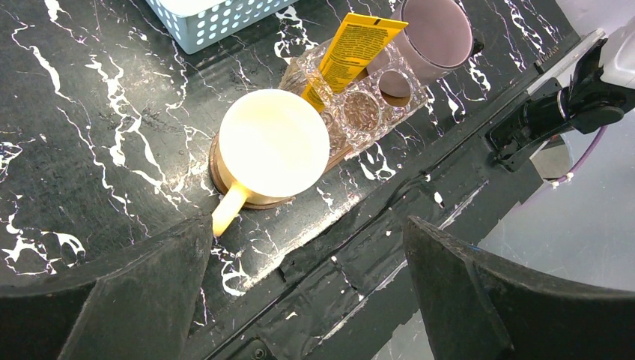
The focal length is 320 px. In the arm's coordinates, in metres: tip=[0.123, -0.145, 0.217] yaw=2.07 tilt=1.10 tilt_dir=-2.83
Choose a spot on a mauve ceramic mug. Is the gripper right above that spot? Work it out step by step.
Mauve ceramic mug: pixel (435, 40)
Spot straight below the gripper: (244, 235)
Gap right in the image ~ 0.201 m
Gap up in the image ~ 0.222 m
Image right, in the arm's axes = (cos(yaw), sin(yaw)) = (cos(2.07), sin(2.07)) = (-0.479, 0.878)
Image up, in the arm's axes = (-sin(yaw), cos(yaw)) = (-0.878, -0.479)
Move = gap right * image right + gap up * image up = 0.201 * (-0.479, 0.878) + 0.222 * (-0.878, -0.479) = (-0.291, 0.070) m
Target = tip + move = (0.123, -0.145) + (-0.291, 0.070) = (-0.168, -0.075) m
Length of the move = sqrt((-0.291)**2 + 0.070**2) = 0.299 m
Lined up (within 0.02 m)? 0.299 >= 0.02, so no
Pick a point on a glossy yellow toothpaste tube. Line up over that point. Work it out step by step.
Glossy yellow toothpaste tube: pixel (365, 34)
Spot straight below the gripper: (244, 235)
Gap right in the image ~ 0.058 m
Gap up in the image ~ 0.137 m
Image right, in the arm's axes = (cos(yaw), sin(yaw)) = (cos(2.07), sin(2.07)) = (-0.479, 0.878)
Image up, in the arm's axes = (-sin(yaw), cos(yaw)) = (-0.878, -0.479)
Move = gap right * image right + gap up * image up = 0.058 * (-0.479, 0.878) + 0.137 * (-0.878, -0.479) = (-0.148, -0.015) m
Target = tip + move = (0.123, -0.145) + (-0.148, -0.015) = (-0.025, -0.160) m
Length of the move = sqrt((-0.148)**2 + (-0.015)**2) = 0.149 m
Lined up before the move (within 0.02 m)? 0.149 >= 0.02, so no
